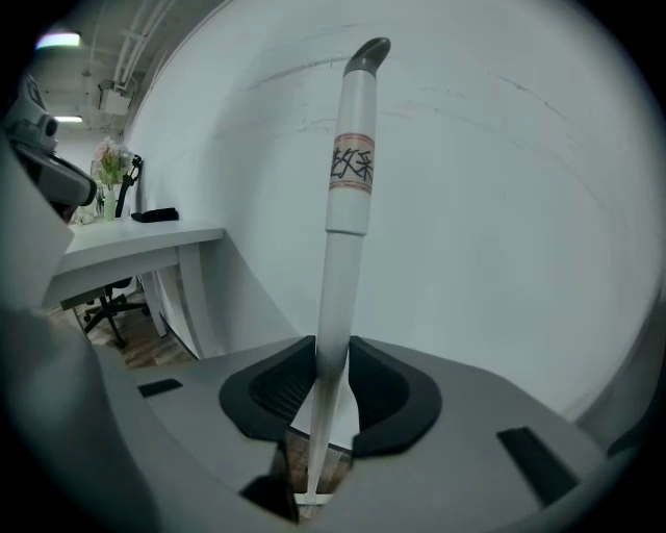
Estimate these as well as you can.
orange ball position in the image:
not visible
broom pixel:
349,176
